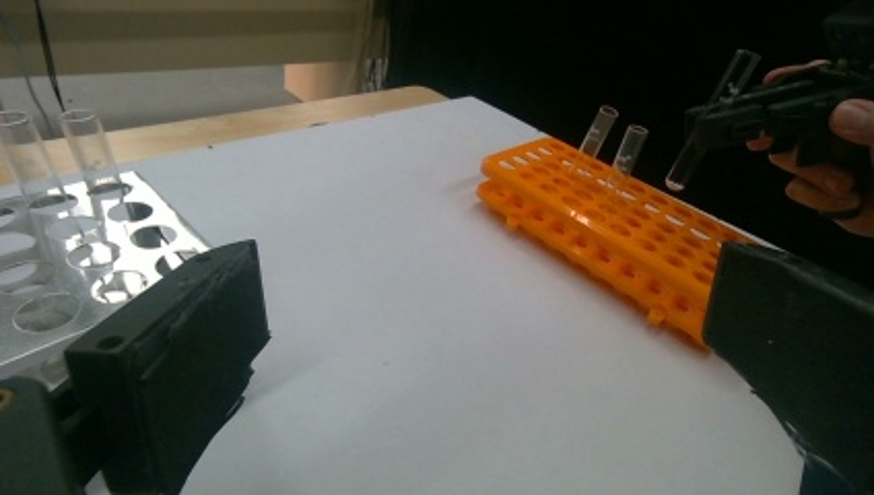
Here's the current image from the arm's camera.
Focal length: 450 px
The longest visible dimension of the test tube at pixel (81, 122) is 1.5 in.
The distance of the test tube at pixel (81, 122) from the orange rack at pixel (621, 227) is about 13.6 in.
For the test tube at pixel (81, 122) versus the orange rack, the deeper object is the orange rack.
